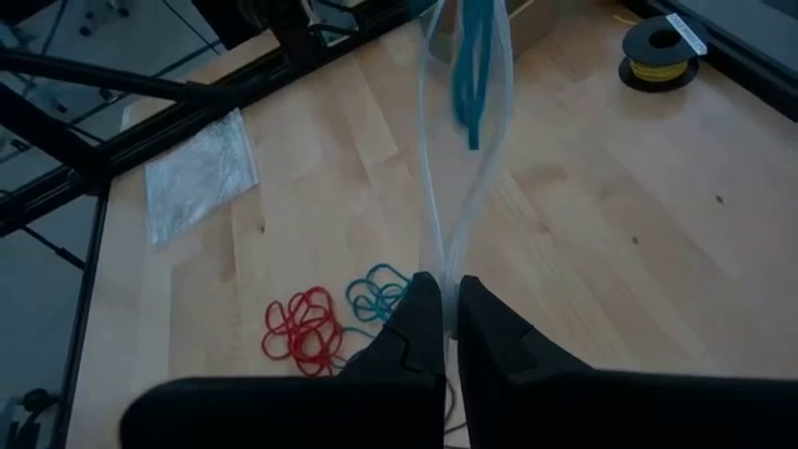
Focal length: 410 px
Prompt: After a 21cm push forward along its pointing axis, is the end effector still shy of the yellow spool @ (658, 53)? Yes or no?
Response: Yes

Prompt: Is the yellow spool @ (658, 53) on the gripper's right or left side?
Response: Right

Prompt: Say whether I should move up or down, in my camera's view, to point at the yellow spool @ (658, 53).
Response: Up

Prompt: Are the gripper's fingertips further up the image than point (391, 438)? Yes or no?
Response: Yes

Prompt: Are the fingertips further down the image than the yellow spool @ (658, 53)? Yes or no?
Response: Yes

